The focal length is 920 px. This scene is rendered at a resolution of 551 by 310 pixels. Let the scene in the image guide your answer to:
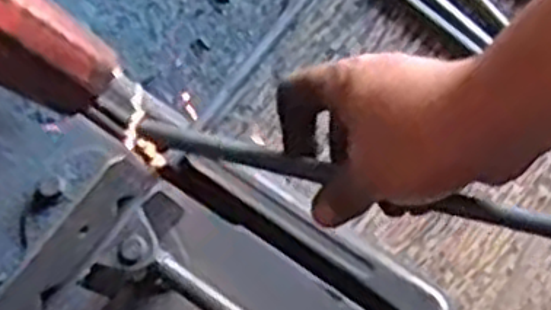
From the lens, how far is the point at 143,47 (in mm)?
808

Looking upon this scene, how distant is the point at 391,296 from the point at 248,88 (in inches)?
9.15

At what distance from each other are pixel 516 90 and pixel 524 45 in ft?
0.067

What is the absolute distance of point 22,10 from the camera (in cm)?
32.7

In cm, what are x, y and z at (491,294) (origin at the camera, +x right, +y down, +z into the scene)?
(16.4, 10.7, 69.1)

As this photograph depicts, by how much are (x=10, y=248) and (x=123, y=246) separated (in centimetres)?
13.3

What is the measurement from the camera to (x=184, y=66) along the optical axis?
797mm

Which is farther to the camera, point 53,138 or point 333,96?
point 53,138

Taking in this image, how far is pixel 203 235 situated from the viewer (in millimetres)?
677

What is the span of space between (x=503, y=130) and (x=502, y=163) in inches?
0.71

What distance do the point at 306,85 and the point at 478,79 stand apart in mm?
111

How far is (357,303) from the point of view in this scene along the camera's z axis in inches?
25.31

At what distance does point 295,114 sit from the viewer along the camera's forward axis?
1.511 ft

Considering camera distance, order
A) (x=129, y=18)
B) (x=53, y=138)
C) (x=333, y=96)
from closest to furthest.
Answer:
(x=333, y=96)
(x=53, y=138)
(x=129, y=18)

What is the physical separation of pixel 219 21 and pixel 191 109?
0.269ft

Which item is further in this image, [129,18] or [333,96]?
[129,18]

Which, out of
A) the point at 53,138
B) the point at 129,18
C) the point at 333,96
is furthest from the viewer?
the point at 129,18

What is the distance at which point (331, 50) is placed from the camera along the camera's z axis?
0.776 m

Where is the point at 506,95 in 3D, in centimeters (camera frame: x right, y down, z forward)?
(9.1, -2.4, 35.7)

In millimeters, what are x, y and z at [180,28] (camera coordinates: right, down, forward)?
(-80, -109, 808)

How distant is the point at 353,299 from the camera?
0.644 metres

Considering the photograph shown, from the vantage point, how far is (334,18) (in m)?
0.782
